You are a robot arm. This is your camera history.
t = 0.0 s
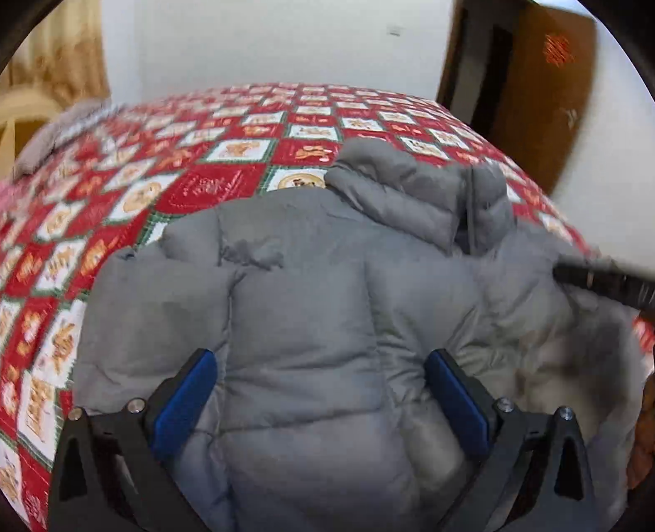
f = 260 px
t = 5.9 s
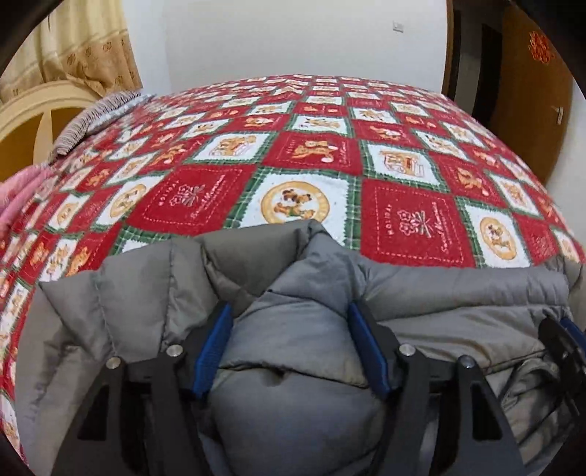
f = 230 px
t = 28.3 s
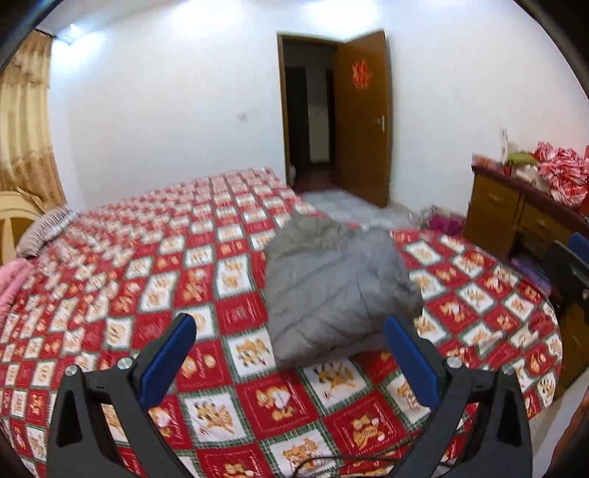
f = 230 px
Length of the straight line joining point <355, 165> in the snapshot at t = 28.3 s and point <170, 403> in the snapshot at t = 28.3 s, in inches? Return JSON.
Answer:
{"answer_in": 120.5}
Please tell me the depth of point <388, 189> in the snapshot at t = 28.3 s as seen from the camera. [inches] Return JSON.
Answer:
{"answer_in": 93.2}
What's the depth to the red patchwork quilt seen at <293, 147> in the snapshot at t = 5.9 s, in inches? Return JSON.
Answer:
{"answer_in": 9.2}
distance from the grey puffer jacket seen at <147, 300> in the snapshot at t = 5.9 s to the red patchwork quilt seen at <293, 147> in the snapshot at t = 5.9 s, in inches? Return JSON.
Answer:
{"answer_in": 8.3}
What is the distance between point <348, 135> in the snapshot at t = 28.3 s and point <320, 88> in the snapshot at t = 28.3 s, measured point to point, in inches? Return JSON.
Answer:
{"answer_in": 66.6}
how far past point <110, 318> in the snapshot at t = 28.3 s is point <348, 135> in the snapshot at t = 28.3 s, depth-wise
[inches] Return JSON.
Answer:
{"answer_in": 90.5}
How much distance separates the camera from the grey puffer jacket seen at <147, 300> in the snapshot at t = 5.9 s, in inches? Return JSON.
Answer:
{"answer_in": 4.1}
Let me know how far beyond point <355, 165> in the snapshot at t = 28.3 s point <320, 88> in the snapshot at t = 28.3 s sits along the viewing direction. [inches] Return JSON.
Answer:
{"answer_in": 25.2}
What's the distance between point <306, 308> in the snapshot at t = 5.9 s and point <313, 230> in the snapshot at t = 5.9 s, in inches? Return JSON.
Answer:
{"answer_in": 1.9}
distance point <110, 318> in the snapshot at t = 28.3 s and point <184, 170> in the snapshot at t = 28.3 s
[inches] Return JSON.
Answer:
{"answer_in": 84.7}
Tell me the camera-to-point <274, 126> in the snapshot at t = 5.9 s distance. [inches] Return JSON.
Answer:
{"answer_in": 11.2}
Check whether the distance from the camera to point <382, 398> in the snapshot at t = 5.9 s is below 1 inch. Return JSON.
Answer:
{"answer": false}
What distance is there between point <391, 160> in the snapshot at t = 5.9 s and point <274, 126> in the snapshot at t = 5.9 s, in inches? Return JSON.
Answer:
{"answer_in": 6.6}
